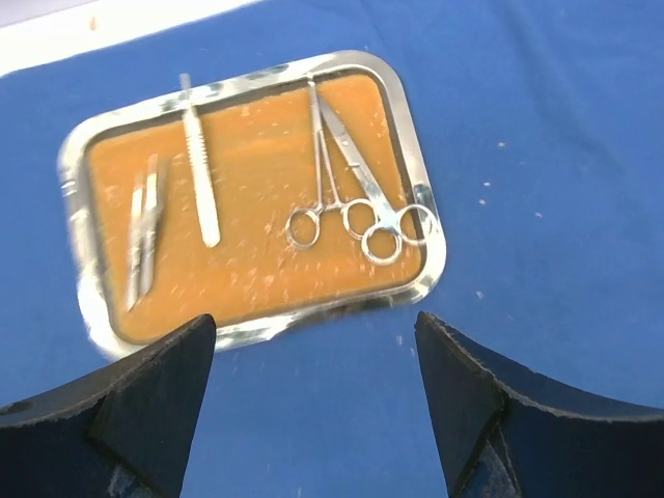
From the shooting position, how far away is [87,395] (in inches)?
3.06

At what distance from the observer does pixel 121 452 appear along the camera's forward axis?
0.081 meters

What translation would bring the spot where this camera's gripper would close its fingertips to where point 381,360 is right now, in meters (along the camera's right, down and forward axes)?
(0.038, 0.052, 0.139)

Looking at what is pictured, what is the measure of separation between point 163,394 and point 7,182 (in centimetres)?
32.3

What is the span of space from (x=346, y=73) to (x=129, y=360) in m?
0.269

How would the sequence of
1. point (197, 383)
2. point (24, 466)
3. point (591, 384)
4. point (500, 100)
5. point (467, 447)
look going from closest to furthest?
point (24, 466) → point (467, 447) → point (197, 383) → point (591, 384) → point (500, 100)

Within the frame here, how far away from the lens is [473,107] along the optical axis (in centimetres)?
30.2

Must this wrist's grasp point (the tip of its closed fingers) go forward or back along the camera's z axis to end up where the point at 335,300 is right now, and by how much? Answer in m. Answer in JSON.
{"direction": "forward", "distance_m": 0.141}

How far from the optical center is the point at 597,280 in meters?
0.283

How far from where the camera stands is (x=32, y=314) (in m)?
0.306

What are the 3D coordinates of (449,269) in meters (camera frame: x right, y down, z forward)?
(0.080, 0.012, 0.290)

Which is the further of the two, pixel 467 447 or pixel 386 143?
pixel 386 143

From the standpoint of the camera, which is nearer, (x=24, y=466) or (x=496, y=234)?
(x=24, y=466)

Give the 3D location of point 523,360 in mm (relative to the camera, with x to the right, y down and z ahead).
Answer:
(129, 76, 281)

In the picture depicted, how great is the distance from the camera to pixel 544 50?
0.303m

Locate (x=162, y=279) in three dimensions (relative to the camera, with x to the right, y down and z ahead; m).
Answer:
(-0.131, 0.020, 0.300)

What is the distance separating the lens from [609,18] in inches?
11.96

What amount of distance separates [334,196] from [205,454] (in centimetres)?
20.8

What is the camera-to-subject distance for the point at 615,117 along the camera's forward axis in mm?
294

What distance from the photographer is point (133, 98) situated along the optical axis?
0.319m

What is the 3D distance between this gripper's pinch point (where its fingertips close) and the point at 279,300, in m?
0.149

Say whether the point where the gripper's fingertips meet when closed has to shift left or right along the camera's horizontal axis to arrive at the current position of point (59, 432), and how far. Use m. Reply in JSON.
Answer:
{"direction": "left", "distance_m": 0.036}

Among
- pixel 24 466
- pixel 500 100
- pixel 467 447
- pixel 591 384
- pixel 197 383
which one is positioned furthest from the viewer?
pixel 500 100

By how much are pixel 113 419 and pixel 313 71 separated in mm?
285

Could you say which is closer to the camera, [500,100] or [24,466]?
[24,466]

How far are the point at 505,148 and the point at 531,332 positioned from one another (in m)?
0.134

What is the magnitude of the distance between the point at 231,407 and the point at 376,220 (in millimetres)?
170
